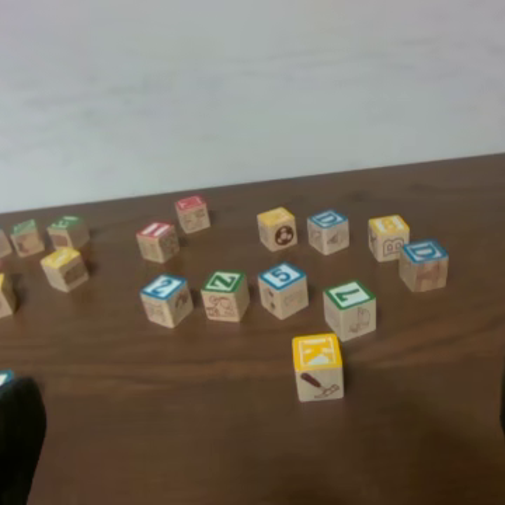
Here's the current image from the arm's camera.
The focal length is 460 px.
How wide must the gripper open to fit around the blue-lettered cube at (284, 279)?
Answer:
4.2 centimetres
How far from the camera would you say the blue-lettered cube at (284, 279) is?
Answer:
36.8 centimetres
